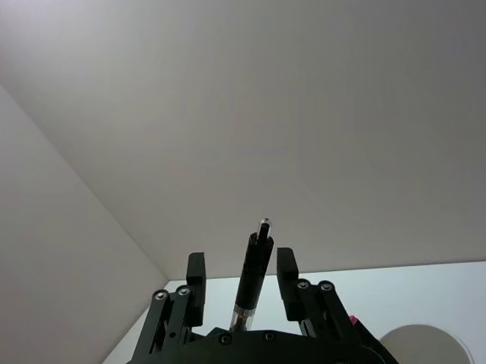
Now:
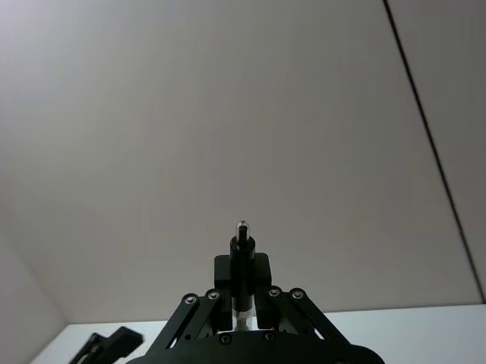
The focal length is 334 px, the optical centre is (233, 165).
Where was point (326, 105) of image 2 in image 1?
[410, 34]
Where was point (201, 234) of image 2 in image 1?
[281, 192]
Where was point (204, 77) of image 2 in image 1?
[266, 26]
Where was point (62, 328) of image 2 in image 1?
[164, 284]
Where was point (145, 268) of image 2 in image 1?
[230, 228]
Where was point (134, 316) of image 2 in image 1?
[226, 273]
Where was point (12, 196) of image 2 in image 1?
[105, 172]
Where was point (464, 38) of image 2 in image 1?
out of view
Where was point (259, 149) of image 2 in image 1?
[333, 97]
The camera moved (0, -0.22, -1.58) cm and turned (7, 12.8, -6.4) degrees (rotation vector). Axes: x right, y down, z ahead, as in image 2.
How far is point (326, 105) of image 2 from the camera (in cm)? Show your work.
In image 1: (410, 34)
Lens distortion: small
Corrected for the turn = (410, 34) rotated by (-7, -12.8, 6.4) degrees = (329, 102)
Shift in x = 329 - 326 = 3 px, too small to triangulate
Depth by eye ≈ 40.7 cm
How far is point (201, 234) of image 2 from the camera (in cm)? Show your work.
In image 1: (281, 192)
Lens distortion: small
Corrected for the turn = (281, 192) rotated by (-7, -12.8, 6.4) degrees = (201, 235)
Shift in y = 235 - 234 = 1 px, too small to triangulate
Depth by eye ≈ 57.9 cm
